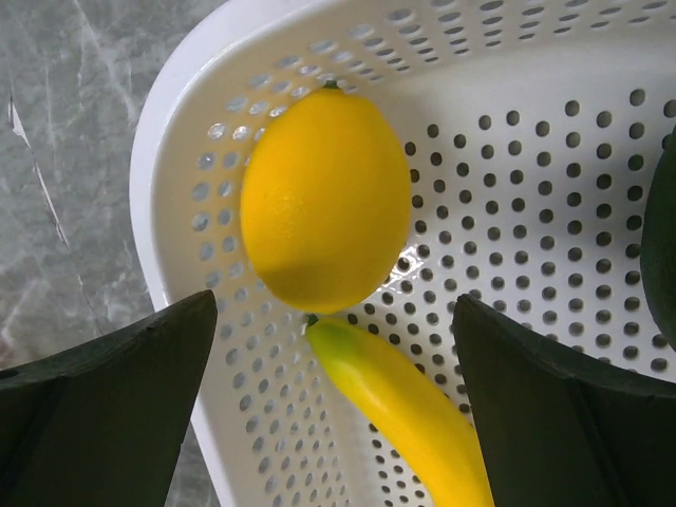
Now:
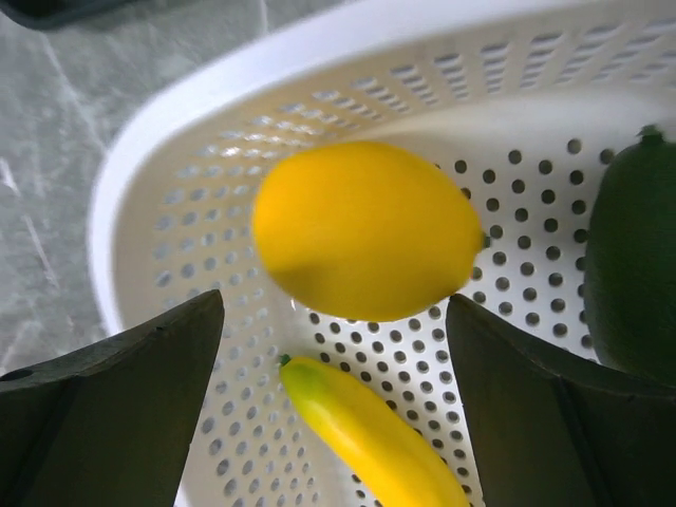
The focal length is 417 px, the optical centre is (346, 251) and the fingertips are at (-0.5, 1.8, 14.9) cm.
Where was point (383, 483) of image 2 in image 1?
[413, 444]
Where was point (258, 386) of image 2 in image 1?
[286, 344]
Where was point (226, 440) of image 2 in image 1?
[255, 397]
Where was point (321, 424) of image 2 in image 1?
[352, 384]
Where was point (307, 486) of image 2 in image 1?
[328, 449]
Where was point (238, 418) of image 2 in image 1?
[266, 376]
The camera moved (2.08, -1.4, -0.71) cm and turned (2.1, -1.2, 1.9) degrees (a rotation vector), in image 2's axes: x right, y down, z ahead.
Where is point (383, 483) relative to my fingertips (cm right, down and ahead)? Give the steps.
In image 1: (413, 444)
Lens distortion: small
Without the rotation = (413, 444) rotated by (-2.1, 1.2, -1.9) degrees = (430, 461)
Shift in x = 430 - 383 = 47 px
Pixels from centre = 430 - 346 = 84 px
Depth = (focal length * move right - pixels from centre * move ahead) / shift = (417 * 2.08 - 84 * (-0.71)) / 47 = (867.36 - (-59.64)) / 47 = 927 / 47 = 19.7 cm
Right of the camera = (x - centre x) * depth / focal length = (383 - 346) * 19.7 / 417 = 1.7 cm
Down from the camera = (y - centre y) * depth / focal length = (483 - 251) * 19.7 / 417 = 11.0 cm
From the fingertips = (right, down, depth) - fingertips = (1.7, 11.0, 19.7) - (-0.5, 1.8, 14.9) = (2.2, 9.2, 4.8) cm
Between the fingers? no
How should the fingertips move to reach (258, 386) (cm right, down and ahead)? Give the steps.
In image 1: (286, 344)
Lens distortion: small
Without the rotation = (286, 344) rotated by (-2.1, 1.2, -1.9) degrees = (298, 362)
Shift in x = 298 - 258 = 40 px
Pixels from centre = 298 - 346 = -48 px
Depth = (focal length * move right - pixels from centre * move ahead) / shift = (417 * 2.08 - (-48) * (-0.71)) / 40 = (867.36 - 34.08) / 40 = 833.28 / 40 = 20.8 cm
Right of the camera = (x - centre x) * depth / focal length = (258 - 346) * 20.8 / 417 = -4.4 cm
Down from the camera = (y - centre y) * depth / focal length = (386 - 251) * 20.8 / 417 = 6.7 cm
From the fingertips = (right, down, depth) - fingertips = (-4.4, 6.7, 20.8) - (-0.5, 1.8, 14.9) = (-3.9, 4.9, 5.9) cm
Between the fingers? no
